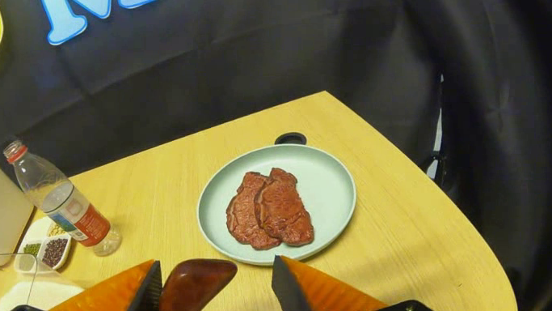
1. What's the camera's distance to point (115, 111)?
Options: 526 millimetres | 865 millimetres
526 millimetres
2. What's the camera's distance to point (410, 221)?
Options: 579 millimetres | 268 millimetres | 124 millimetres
268 millimetres
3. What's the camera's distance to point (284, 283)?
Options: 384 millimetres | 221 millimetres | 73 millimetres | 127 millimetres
127 millimetres
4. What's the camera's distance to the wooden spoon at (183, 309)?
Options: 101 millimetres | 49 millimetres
101 millimetres
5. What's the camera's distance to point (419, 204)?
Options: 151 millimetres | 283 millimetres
283 millimetres
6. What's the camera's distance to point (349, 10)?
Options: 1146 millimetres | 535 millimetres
535 millimetres
